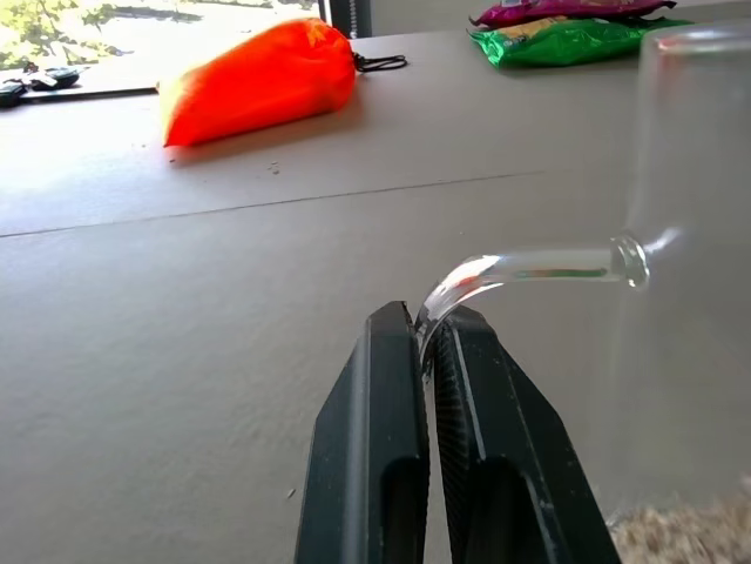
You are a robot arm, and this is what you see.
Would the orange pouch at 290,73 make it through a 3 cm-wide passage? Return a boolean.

false

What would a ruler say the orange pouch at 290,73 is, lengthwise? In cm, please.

Probably 15.7 cm.

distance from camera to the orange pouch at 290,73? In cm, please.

About 35.6 cm.

